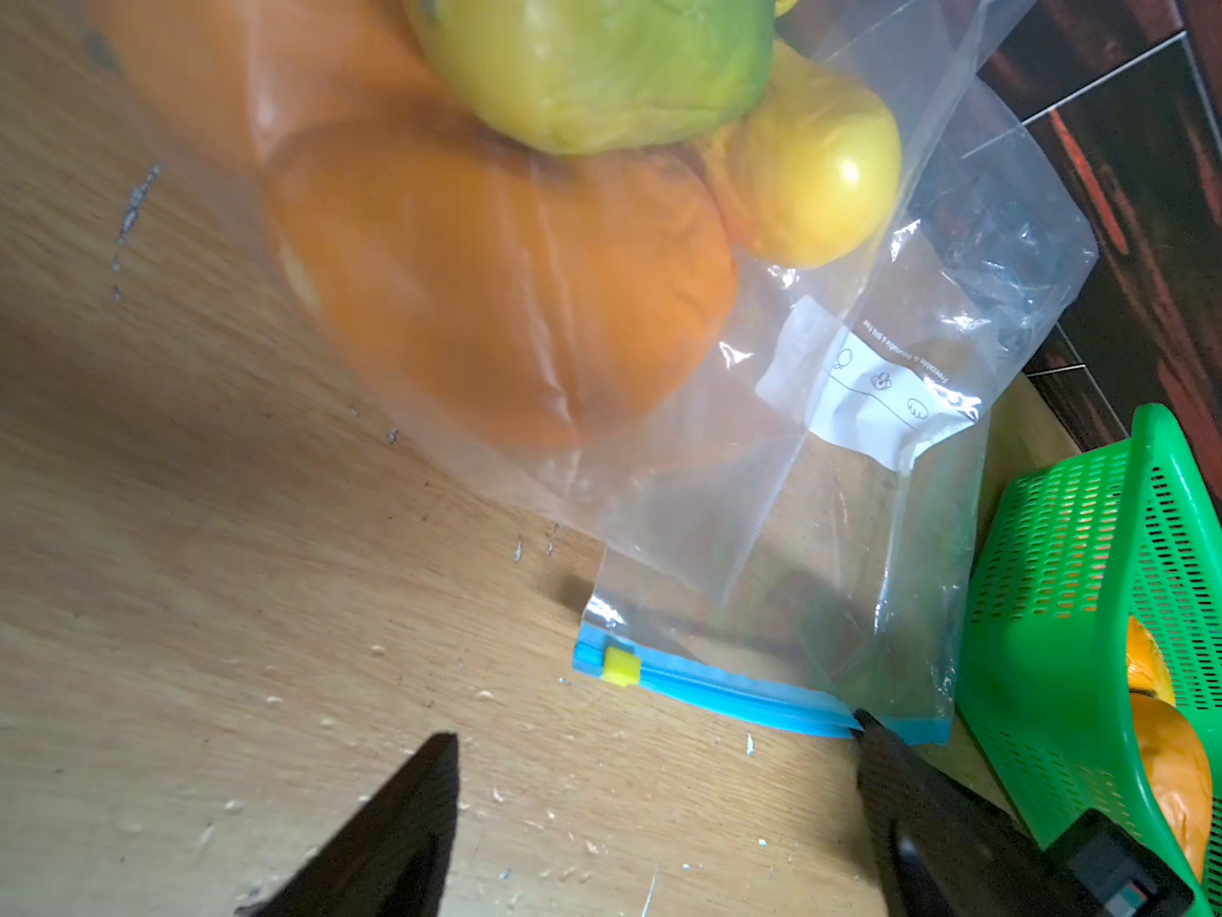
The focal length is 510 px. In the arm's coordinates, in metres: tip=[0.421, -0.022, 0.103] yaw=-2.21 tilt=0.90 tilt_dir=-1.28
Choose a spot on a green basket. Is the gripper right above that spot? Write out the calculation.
Green basket: pixel (1104, 545)
Where the gripper would land: (485, 680)
Offset right in the image: about 0.302 m
Offset up in the image: about 0.046 m
Image right, in the arm's axes = (cos(yaw), sin(yaw)) = (cos(-2.21), sin(-2.21)) = (-0.597, -0.803)
Image up, in the arm's axes = (-sin(yaw), cos(yaw)) = (0.803, -0.597)
Move = offset right * image right + offset up * image up = 0.302 * (-0.597, -0.803) + 0.046 * (0.803, -0.597) = (-0.143, -0.270) m
Goal = tip + move = (0.421, -0.022) + (-0.143, -0.270) = (0.278, -0.292) m
Distance to move = sqrt((-0.143)^2 + (-0.270)^2) = 0.306 m
Lined up (within 0.02 m)? 0.306 >= 0.02, so no
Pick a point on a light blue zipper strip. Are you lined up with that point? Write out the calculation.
Light blue zipper strip: pixel (773, 704)
Where the gripper would land: (485, 680)
Offset right in the image: about 0.127 m
Offset up in the image: about -0.020 m
Image right, in the arm's axes = (cos(yaw), sin(yaw)) = (cos(-2.21), sin(-2.21)) = (-0.597, -0.803)
Image up, in the arm's axes = (-sin(yaw), cos(yaw)) = (0.803, -0.597)
Move = offset right * image right + offset up * image up = 0.127 * (-0.597, -0.803) + (-0.020) * (0.803, -0.597) = (-0.092, -0.090) m
Goal = tip + move = (0.421, -0.022) + (-0.092, -0.090) = (0.329, -0.112) m
Distance to move = sqrt((-0.092)^2 + (-0.090)^2) = 0.129 m
Lined up (within 0.02 m)? 0.129 >= 0.02, so no
